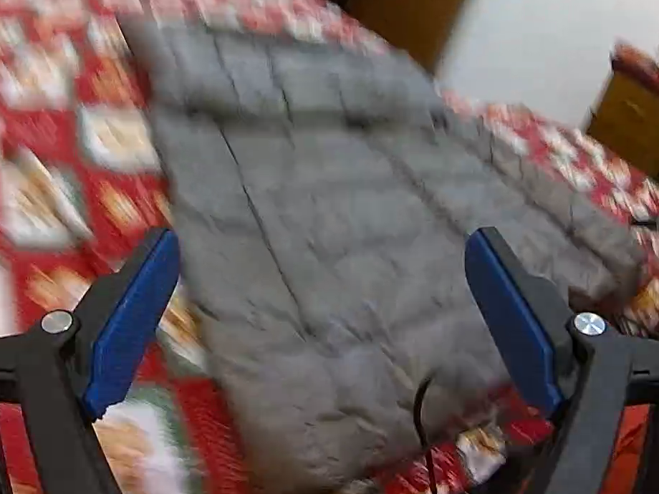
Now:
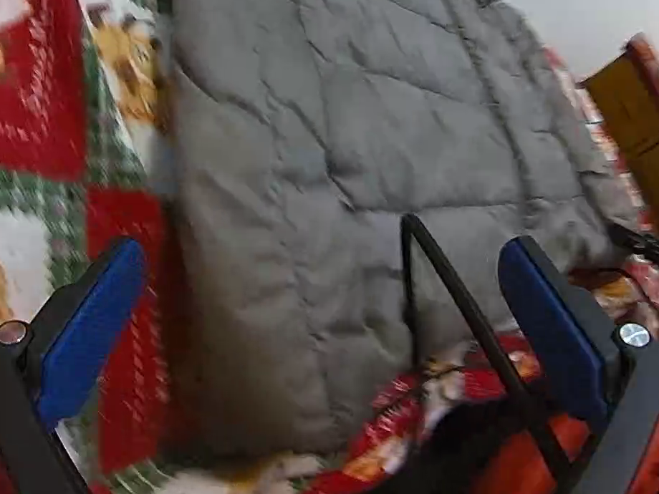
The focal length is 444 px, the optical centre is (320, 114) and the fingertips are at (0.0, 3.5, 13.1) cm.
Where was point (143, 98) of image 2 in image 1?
[186, 328]
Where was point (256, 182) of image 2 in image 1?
[253, 356]
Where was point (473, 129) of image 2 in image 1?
[429, 257]
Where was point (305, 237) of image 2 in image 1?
[291, 377]
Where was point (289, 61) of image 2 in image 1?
[262, 282]
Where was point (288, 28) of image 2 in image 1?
[257, 257]
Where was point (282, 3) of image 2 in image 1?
[250, 242]
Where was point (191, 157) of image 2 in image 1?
[215, 353]
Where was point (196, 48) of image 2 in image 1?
[202, 296]
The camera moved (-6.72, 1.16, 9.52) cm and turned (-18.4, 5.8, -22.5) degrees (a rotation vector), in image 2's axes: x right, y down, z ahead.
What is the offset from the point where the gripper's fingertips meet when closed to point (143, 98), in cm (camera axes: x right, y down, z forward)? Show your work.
Same point in image 1: (186, 328)
Lens distortion: too large to triangulate
Depth ≈ 12.8 cm
Right of the camera ≈ -5.4 cm
Down from the camera ≈ -0.5 cm
From the fingertips = (right, down, depth) − fingertips = (-5.4, -0.5, 12.8) − (0.0, 3.5, 13.1) = (-5.4, -4.0, -0.3) cm
Between the fingers? no
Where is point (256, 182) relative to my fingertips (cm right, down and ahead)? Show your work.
Same point in image 1: (253, 356)
Lens distortion: too large to triangulate
Depth ≈ 12.6 cm
Right of the camera = (x − centre x) × depth / focal length = (256 − 320) × 12.6 / 444 = -1.8 cm
Down from the camera = (y − centre y) × depth / focal length = (182 − 114) × 12.6 / 444 = 1.9 cm
From the fingertips = (right, down, depth) − fingertips = (-1.8, 1.9, 12.6) − (0.0, 3.5, 13.1) = (-1.8, -1.6, -0.5) cm
Between the fingers? maybe
